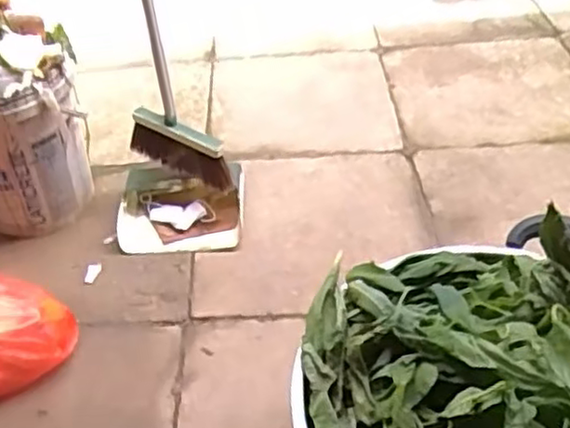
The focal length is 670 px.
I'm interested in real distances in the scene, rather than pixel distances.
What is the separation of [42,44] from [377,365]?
43.17 inches

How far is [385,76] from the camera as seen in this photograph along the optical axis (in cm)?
191.3

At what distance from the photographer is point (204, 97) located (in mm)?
1847

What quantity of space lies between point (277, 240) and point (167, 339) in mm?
323

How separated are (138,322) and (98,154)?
566mm

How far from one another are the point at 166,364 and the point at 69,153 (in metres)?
0.499

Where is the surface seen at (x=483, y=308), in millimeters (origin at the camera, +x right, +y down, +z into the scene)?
(144, 69, 520)

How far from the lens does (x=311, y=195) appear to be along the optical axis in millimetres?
1564

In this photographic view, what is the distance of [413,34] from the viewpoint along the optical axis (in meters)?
2.093

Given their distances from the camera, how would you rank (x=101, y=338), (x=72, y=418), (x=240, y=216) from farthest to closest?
(x=240, y=216), (x=101, y=338), (x=72, y=418)

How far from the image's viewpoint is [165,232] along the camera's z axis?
1.445m

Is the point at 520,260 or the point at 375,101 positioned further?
the point at 375,101

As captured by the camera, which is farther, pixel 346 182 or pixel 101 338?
pixel 346 182

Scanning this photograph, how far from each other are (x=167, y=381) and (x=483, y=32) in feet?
4.963

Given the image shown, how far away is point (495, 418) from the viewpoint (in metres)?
0.429

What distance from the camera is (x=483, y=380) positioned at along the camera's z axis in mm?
442

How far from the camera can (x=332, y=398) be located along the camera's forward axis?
0.462 metres

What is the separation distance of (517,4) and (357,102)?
0.860 metres

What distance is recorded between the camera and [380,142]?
1722 millimetres

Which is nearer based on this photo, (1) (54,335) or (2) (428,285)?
(2) (428,285)

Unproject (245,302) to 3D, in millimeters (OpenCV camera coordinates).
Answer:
(-78, 171, 1291)

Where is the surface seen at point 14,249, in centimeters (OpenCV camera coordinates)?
(-62.9, 8.4, 148.1)

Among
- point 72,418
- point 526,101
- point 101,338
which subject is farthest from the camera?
point 526,101
